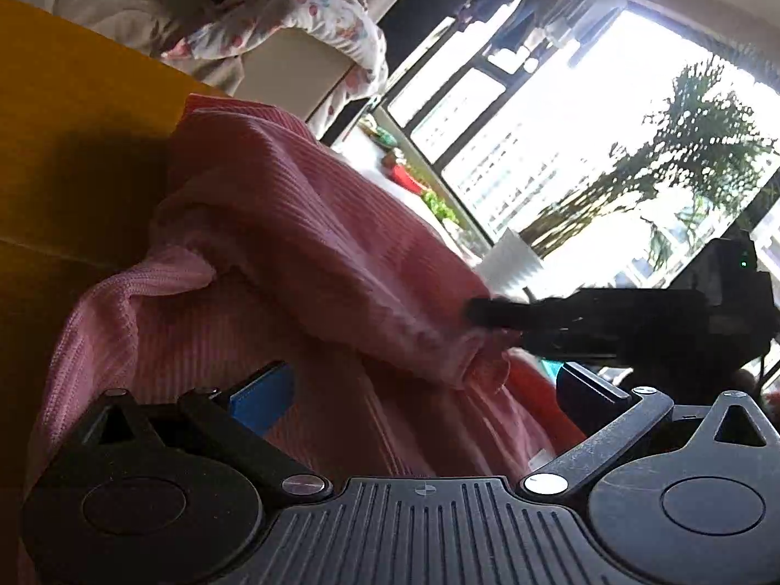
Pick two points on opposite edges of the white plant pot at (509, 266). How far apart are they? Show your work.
Physical span ≈ 25.3 cm
Edges: (491, 249), (525, 285)
Span in pixels = √((525 - 491)² + (285 - 249)²) = 50 px
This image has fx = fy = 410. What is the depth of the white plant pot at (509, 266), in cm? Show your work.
Depth = focal length · physical span / span in pixels = 410 · 25.3 / 50 = 207.5 cm
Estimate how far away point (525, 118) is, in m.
2.84
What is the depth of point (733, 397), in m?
0.08
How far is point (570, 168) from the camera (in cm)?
248.6
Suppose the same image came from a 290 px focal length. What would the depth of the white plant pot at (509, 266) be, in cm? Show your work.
Depth = focal length · physical span / span in pixels = 290 · 25.3 / 50 = 146.7 cm
